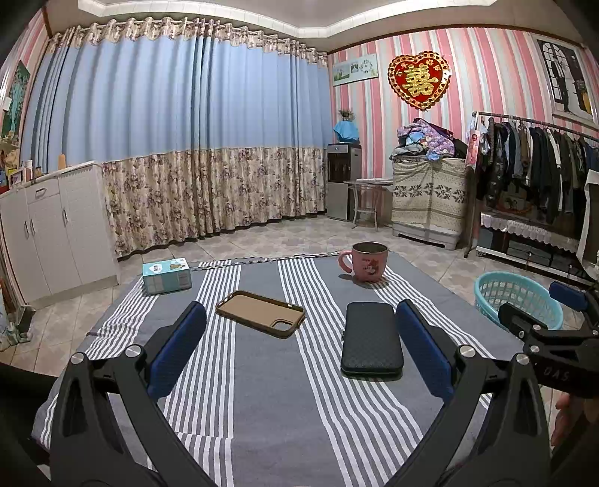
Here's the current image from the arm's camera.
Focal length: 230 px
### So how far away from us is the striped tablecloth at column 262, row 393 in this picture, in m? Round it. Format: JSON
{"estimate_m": 0.22}

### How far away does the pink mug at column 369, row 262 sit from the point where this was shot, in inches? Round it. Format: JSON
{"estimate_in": 18}

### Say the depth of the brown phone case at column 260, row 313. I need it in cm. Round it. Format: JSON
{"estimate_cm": 37}

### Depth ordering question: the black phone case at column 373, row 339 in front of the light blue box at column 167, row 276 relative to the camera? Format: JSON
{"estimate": true}

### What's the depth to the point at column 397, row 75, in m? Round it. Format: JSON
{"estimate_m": 2.17}

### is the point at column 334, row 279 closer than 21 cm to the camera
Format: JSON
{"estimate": false}

